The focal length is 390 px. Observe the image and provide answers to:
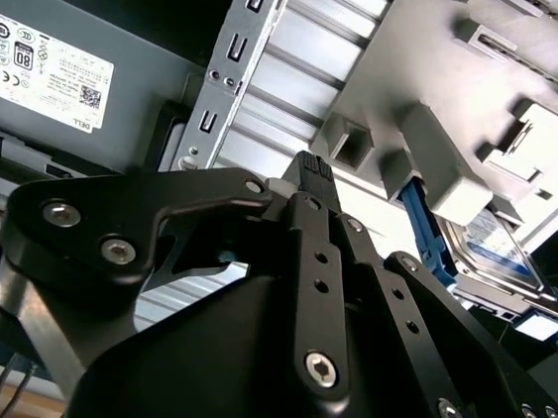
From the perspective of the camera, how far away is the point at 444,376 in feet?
0.244

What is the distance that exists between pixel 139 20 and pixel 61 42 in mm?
38

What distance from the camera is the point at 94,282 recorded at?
67 millimetres

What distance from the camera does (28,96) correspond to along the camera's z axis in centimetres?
20.1

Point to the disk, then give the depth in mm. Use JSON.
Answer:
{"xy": [492, 250], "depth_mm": 294}

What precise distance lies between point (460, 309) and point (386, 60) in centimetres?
27.0

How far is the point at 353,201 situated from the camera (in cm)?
41.0

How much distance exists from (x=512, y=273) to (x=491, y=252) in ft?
0.070

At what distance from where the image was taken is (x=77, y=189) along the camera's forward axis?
3.19 inches

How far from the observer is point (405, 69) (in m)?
0.327

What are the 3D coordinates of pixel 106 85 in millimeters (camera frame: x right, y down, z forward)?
(-86, -62, 195)

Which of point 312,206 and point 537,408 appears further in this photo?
point 312,206

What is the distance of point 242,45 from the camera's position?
0.165 meters

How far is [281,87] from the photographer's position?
348 mm

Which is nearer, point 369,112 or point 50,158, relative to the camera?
point 50,158

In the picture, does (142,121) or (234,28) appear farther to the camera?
(142,121)

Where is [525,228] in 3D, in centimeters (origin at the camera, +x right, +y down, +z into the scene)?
(26.6, 2.1, 41.4)

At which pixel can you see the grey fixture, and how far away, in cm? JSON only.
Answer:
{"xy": [435, 118], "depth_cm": 31.5}

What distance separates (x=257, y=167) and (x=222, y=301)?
1.057 ft
